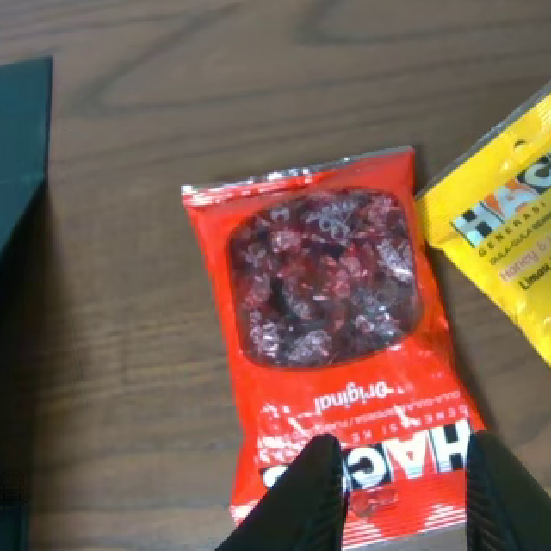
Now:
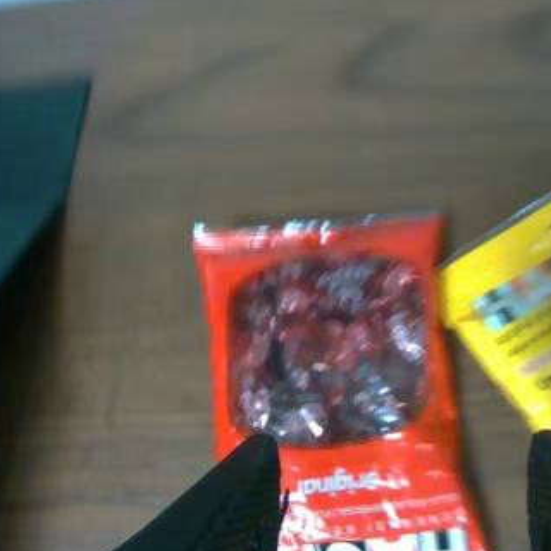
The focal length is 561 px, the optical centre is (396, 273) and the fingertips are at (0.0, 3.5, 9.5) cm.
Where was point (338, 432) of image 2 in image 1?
[344, 351]
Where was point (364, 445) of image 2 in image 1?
[369, 359]
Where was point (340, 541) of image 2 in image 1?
[359, 447]
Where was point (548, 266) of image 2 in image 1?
[516, 181]
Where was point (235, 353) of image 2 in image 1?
[238, 295]
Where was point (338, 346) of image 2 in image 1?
[334, 276]
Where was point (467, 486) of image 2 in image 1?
[465, 385]
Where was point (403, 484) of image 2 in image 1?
[409, 389]
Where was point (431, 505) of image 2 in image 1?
[437, 403]
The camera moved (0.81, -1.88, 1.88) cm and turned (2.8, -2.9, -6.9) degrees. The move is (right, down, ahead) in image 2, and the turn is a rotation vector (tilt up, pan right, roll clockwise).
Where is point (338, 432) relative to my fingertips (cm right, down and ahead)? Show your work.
Match in image 1: (344, 351)
Lens distortion: small
Without the rotation = (344, 351) rotated by (-2.8, 2.9, 6.9) degrees = (362, 374)
Disparity in y = 374 − 432 = -58 px
Pixels from centre = 374 − 273 = 101 px
Depth = (focal length × move down − pixels from centre × move ahead) / disparity = (561 × (-1.88) − 101 × 1.88) / (-58) = (-1054.68 − 189.88) / (-58) = -1244.56 / (-58) = 21.5 cm
Right of the camera = (x − centre x) × depth / focal length = (338 − 396) × 21.5 / 561 = -2.2 cm
Down from the camera = (y − centre y) × depth / focal length = (432 − 273) × 21.5 / 561 = 6.1 cm
Offset = (right, down, depth) − fingertips = (-2.2, 6.1, 21.5) − (0.0, 3.5, 9.5) = (-2.2, 2.6, 12.0) cm
Between the fingers? no
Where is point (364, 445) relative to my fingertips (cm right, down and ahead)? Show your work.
Match in image 1: (369, 359)
Lens distortion: small
Without the rotation = (369, 359) rotated by (-2.8, 2.9, 6.9) degrees = (385, 385)
Disparity in y = 385 − 445 = -60 px
Pixels from centre = 385 − 273 = 112 px
Depth = (focal length × move down − pixels from centre × move ahead) / disparity = (561 × (-1.88) − 112 × 1.88) / (-60) = (-1054.68 − 210.56) / (-60) = -1265.24 / (-60) = 21.1 cm
Right of the camera = (x − centre x) × depth / focal length = (364 − 396) × 21.1 / 561 = -1.2 cm
Down from the camera = (y − centre y) × depth / focal length = (445 − 273) × 21.1 / 561 = 6.5 cm
Offset = (right, down, depth) − fingertips = (-1.2, 6.5, 21.1) − (0.0, 3.5, 9.5) = (-1.2, 3.0, 11.6) cm
Between the fingers? no
